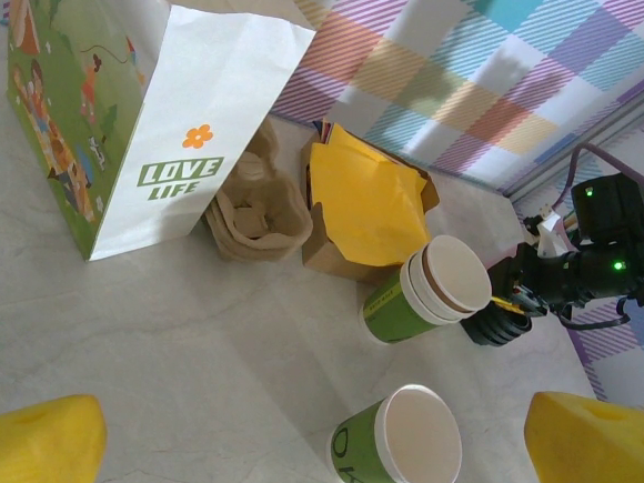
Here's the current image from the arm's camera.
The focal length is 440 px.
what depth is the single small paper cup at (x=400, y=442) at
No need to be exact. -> I'd say 38 cm.
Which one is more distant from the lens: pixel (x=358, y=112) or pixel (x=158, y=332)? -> pixel (x=358, y=112)
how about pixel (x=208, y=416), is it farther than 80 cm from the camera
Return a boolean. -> false
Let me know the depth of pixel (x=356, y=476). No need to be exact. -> The depth is 39 cm.
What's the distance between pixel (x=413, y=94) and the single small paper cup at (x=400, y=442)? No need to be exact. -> roughly 54 cm
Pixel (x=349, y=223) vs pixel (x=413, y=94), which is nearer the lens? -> Pixel (x=349, y=223) is in front.
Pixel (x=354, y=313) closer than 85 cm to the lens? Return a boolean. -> true
